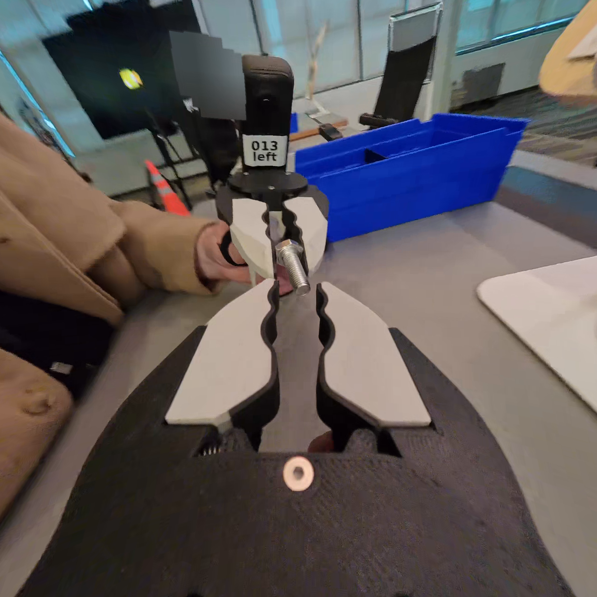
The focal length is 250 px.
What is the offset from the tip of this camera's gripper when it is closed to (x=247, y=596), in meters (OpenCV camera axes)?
(-0.008, 0.052, -0.108)

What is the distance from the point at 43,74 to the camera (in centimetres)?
361.8

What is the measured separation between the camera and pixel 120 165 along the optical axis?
4.24m

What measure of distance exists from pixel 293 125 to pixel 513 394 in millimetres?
1948

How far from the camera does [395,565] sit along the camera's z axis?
40 mm

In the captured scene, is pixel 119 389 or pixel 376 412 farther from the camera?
pixel 119 389

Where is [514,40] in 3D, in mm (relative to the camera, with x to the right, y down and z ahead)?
(3196, -3821, 3707)

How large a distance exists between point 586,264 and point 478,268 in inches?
3.55

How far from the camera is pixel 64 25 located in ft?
11.06

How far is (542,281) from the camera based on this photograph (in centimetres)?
24.5

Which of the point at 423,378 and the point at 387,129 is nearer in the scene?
the point at 423,378

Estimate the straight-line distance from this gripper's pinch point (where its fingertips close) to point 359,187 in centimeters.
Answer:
25.3

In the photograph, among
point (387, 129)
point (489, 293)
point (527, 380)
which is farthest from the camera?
point (387, 129)

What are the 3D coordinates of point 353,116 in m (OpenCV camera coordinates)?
(0.957, -3.180, 4.367)

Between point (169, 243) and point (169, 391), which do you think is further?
point (169, 243)

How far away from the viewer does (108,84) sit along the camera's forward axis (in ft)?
9.70

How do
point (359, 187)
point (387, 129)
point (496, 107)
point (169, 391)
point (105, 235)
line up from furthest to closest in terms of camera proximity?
point (496, 107), point (387, 129), point (359, 187), point (105, 235), point (169, 391)

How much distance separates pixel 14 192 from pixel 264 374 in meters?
0.30

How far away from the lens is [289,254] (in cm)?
15.0

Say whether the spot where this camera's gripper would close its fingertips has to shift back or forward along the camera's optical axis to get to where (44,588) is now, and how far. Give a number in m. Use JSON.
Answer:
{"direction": "back", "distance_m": 0.105}

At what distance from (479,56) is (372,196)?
559.0cm

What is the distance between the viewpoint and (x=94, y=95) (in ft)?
9.86

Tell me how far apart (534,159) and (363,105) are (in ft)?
16.27

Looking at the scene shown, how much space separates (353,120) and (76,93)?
12.888ft

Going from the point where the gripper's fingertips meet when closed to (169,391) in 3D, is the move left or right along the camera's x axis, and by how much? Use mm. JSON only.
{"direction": "left", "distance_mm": 37}

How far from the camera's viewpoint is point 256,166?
0.802 ft

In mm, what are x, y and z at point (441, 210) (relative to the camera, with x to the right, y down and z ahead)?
(221, -137, 388)
